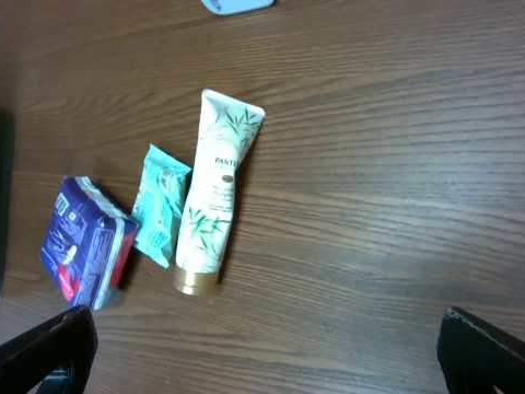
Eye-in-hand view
Query: Closer to the TCP: the white tube at pixel (230, 118) or the packet at pixel (156, 211)? Reply in plain English.
Result: The white tube, it's closer.
